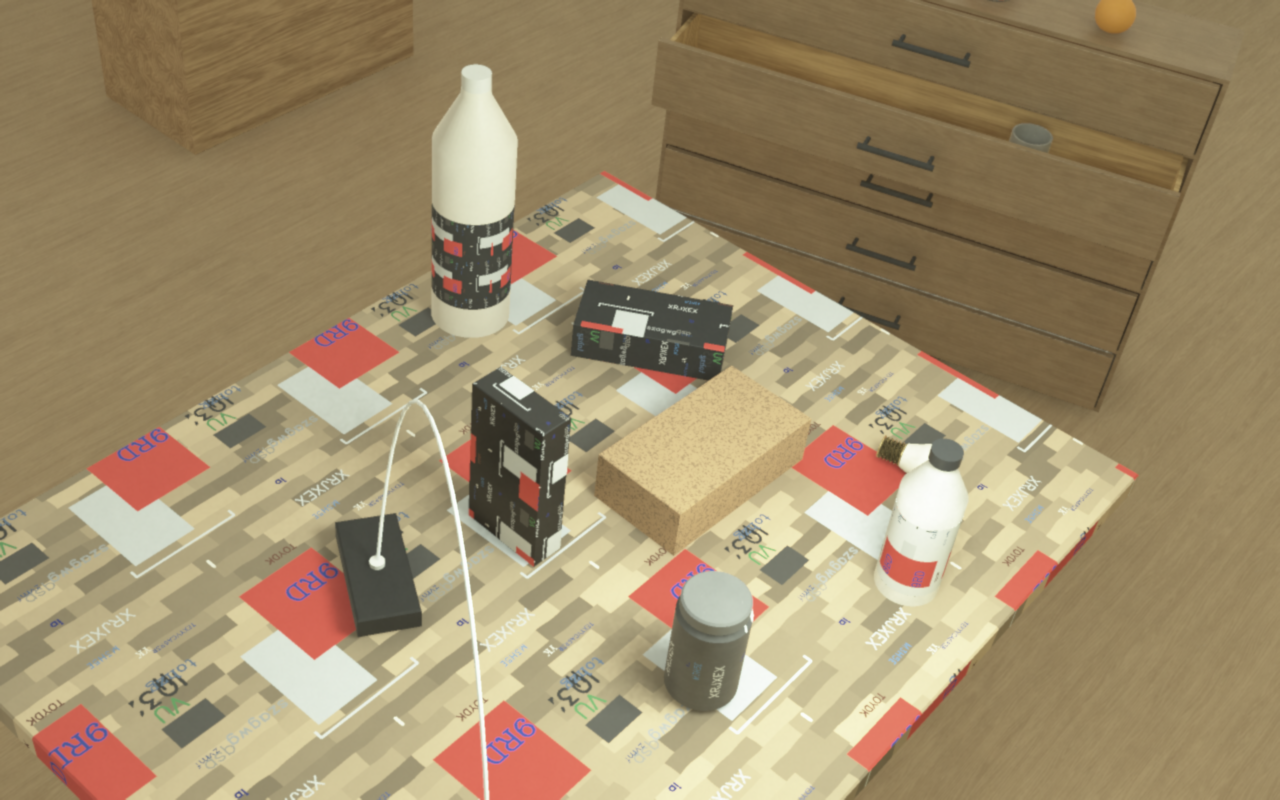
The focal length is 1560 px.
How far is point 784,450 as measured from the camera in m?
1.592

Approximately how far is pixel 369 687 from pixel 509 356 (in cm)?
46.8

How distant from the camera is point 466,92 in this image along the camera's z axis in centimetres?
156.2

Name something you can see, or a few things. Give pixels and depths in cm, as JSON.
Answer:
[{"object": "jar", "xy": [708, 640], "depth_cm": 131.9}, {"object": "bottle", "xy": [472, 211], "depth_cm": 162.2}]

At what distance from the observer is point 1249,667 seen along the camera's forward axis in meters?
2.418

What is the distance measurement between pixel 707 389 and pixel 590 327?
6.38 inches

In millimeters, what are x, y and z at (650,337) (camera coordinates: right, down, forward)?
(11, -68, 1694)

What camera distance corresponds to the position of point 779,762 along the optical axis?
1.357 metres

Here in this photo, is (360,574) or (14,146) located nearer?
(360,574)

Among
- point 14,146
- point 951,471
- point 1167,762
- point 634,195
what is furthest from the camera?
point 14,146

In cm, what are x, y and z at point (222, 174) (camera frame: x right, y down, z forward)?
(-83.7, -45.2, 312.3)

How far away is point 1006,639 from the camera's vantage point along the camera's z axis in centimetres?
241.4

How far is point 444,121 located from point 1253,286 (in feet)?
7.032

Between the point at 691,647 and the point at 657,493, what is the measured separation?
0.688ft

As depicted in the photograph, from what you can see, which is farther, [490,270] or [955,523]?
[490,270]

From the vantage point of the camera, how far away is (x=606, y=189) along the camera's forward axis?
6.477 ft

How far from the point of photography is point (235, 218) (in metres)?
3.020

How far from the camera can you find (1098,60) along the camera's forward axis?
242.3cm
